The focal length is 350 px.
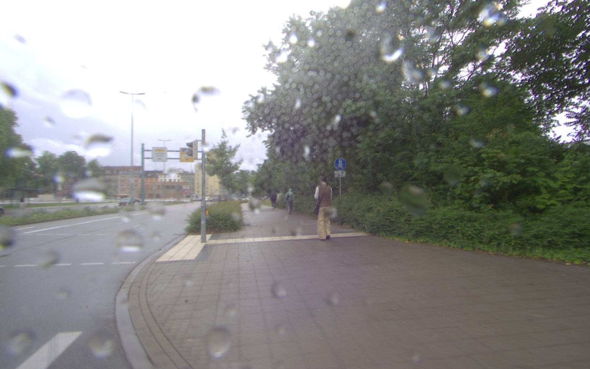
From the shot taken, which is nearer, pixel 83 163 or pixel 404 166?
pixel 404 166

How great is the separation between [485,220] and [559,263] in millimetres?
1668

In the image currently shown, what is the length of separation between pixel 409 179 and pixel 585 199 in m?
5.23

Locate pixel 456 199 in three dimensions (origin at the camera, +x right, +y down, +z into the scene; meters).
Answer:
(4.86, 0.45, 10.50)

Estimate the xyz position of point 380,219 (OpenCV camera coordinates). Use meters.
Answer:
(2.67, 1.07, 10.86)

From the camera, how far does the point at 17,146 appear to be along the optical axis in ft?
165

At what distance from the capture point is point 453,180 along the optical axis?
985 cm

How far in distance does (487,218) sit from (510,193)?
275 centimetres

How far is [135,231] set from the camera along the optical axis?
46.0 ft

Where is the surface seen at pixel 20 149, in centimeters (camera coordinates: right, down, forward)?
(-4168, -509, 5165)

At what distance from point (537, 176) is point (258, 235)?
27.9ft

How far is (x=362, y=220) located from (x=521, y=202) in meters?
4.90

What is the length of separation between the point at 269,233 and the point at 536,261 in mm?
8393

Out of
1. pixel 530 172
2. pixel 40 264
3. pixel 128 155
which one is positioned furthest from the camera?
pixel 128 155

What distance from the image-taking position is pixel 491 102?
9.78m

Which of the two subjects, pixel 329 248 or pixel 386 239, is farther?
pixel 386 239

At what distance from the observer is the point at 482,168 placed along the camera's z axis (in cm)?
905

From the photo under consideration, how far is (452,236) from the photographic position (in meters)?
8.39

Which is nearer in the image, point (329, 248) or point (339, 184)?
point (329, 248)

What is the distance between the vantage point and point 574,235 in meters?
6.98

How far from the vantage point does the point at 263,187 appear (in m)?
77.1

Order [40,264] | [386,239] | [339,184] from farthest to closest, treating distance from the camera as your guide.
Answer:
1. [339,184]
2. [386,239]
3. [40,264]

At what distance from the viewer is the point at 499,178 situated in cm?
837
